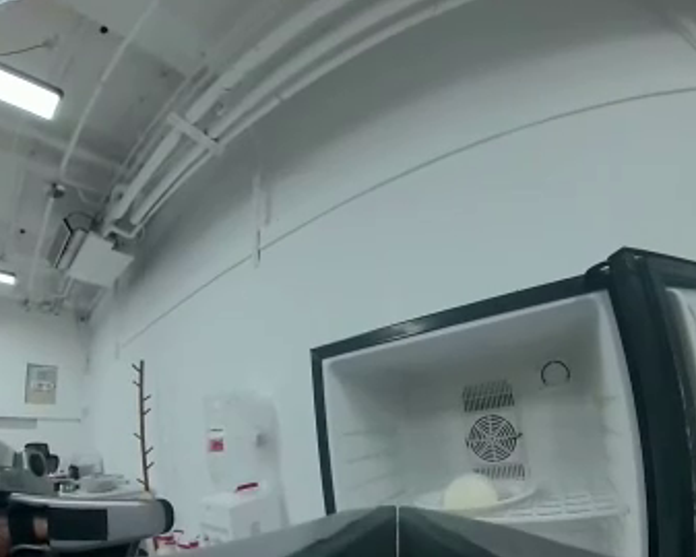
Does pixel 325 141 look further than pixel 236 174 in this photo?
No

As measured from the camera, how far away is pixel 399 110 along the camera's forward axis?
59.07 inches

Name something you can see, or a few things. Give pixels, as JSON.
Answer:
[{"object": "plate", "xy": [515, 496]}]

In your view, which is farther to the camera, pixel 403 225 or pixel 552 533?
pixel 403 225

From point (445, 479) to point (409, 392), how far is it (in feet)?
0.579

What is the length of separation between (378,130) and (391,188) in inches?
14.81

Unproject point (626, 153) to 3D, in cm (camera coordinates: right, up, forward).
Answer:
(91.9, 49.3, 82.5)

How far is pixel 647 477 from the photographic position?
16.2 cm

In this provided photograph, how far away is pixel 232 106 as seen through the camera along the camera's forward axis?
1.714 metres

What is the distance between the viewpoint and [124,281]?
3.354m

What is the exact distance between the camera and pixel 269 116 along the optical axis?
7.379ft

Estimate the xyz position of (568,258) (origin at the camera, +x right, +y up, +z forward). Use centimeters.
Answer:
(68.6, 9.2, 84.8)

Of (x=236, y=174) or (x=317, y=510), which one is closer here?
(x=317, y=510)

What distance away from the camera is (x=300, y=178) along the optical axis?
1.776 metres

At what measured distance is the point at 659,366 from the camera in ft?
0.580

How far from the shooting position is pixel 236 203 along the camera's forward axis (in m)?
2.127

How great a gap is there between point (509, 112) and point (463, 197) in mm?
432

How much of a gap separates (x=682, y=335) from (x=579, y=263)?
2.565ft
